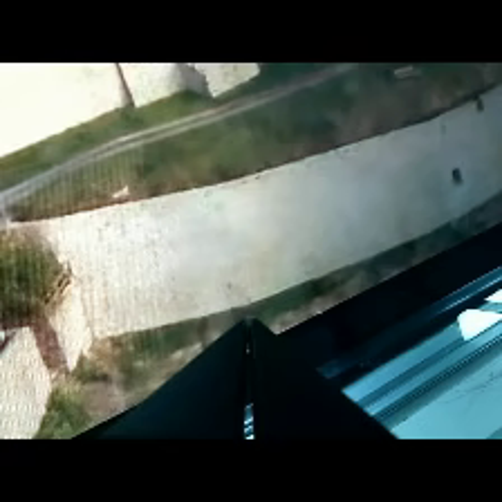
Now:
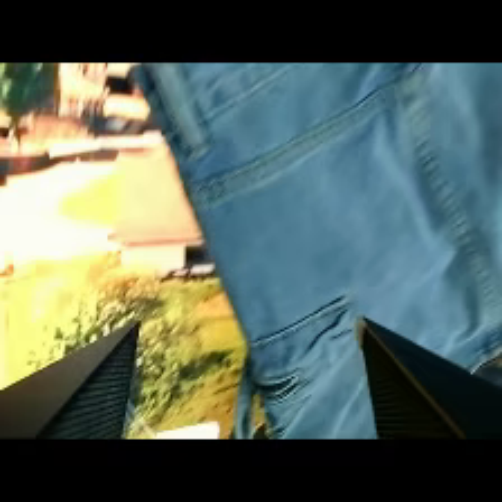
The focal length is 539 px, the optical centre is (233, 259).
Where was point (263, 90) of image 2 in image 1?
out of view
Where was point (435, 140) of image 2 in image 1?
out of view
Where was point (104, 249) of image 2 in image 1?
out of view
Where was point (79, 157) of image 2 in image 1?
out of view
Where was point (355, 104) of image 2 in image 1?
out of view
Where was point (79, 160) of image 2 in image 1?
out of view
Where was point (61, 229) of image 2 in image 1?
out of view
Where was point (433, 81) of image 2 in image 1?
out of view
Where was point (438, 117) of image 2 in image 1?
out of view
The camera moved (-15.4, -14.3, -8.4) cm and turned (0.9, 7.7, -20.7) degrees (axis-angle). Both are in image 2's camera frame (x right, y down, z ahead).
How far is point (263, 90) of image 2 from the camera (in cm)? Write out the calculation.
Match in image 1: out of view, so can't triangulate
Depth ≈ 31.0 cm
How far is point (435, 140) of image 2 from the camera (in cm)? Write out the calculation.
Match in image 1: out of view, so can't triangulate
Depth ≈ 39.3 cm
